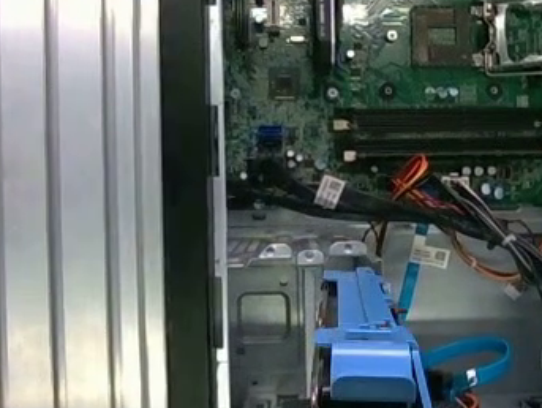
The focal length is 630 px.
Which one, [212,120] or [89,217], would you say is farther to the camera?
[89,217]

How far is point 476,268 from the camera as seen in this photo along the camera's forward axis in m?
0.425

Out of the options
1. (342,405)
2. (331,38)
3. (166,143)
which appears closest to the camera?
(342,405)

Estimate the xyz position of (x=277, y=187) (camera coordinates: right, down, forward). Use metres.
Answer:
(0.004, -0.010, 0.386)

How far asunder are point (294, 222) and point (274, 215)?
15mm

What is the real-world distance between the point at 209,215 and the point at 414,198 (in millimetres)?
153

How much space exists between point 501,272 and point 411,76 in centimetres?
15.0

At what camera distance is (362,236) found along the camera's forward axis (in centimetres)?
40.0

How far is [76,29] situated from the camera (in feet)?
1.473

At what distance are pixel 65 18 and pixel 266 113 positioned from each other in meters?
0.158

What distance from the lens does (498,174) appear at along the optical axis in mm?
422

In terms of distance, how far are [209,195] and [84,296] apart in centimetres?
21.7

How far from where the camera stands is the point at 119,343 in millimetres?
456

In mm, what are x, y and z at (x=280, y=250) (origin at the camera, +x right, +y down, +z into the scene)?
(5, 22, 293)

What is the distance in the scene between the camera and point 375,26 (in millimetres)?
426

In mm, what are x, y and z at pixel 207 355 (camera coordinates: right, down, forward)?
(-27, 66, 278)

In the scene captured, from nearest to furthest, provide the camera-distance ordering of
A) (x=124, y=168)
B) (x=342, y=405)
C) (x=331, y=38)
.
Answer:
(x=342, y=405) < (x=331, y=38) < (x=124, y=168)

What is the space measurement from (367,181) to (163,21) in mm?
198

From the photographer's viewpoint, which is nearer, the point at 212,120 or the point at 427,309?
the point at 212,120

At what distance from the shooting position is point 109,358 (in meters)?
0.456

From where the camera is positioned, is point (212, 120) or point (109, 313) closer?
point (212, 120)

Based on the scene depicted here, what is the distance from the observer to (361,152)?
0.411 meters

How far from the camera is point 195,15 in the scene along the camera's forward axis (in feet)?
0.897
